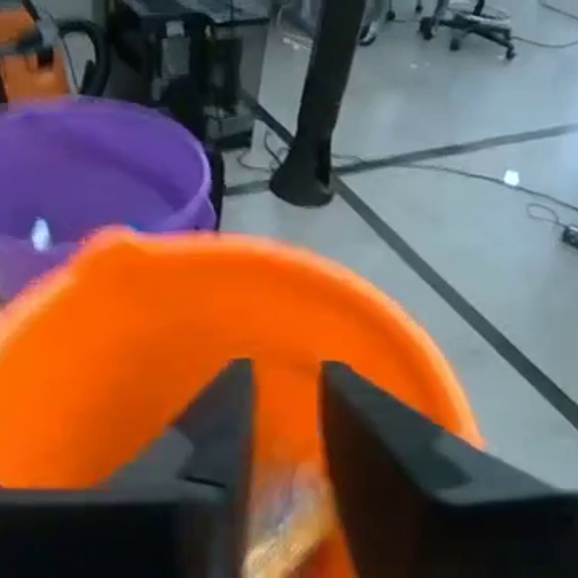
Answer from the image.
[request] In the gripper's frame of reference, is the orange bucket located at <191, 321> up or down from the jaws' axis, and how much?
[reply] 0.039 m down.
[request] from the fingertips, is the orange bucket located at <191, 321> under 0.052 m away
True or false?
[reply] False.
